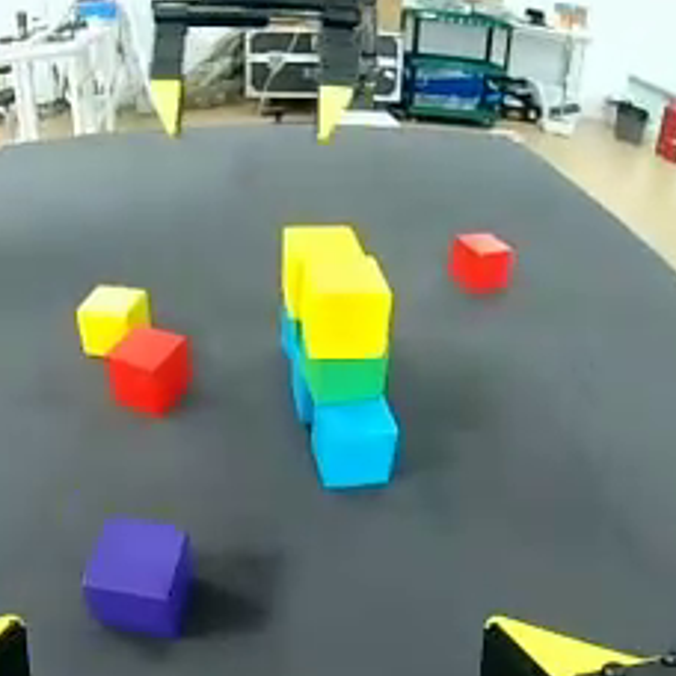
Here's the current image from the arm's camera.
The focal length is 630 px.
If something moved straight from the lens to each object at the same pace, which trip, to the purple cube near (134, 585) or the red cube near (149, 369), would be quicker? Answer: the purple cube
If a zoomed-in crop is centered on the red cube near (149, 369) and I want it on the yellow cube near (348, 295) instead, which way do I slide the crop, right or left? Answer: right
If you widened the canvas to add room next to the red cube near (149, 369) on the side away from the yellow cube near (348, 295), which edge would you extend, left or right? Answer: left
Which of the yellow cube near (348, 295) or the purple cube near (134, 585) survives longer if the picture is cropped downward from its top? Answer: the purple cube
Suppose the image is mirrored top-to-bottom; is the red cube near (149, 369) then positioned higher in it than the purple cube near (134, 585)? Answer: no
